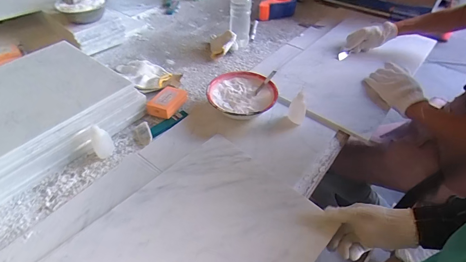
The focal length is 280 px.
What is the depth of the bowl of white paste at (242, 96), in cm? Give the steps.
Edge pixels: (206, 95), (278, 95)
True size ≈ 17.6 cm
Size in the image = 278 - 206 = 72 px
Depth = focal length × true size / size in the image = 280 × 17.6 / 72 = 68.4 cm
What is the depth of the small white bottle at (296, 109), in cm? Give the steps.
Edge pixels: (301, 90), (295, 124)
True size ≈ 7.9 cm
Size in the image = √((301 - 295)² + (124 - 90)²) = 35 px
Depth = focal length × true size / size in the image = 280 × 7.9 / 35 = 63.2 cm
